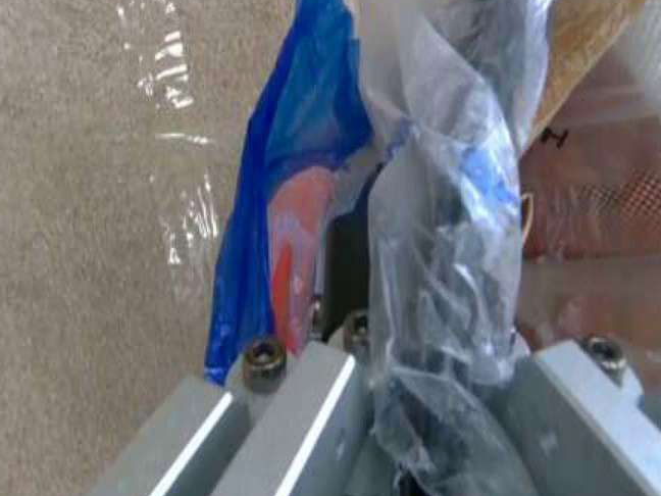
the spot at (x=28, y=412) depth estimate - 331 mm
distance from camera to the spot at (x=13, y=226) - 340 mm
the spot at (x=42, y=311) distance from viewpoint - 340 mm
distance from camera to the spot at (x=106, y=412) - 348 mm
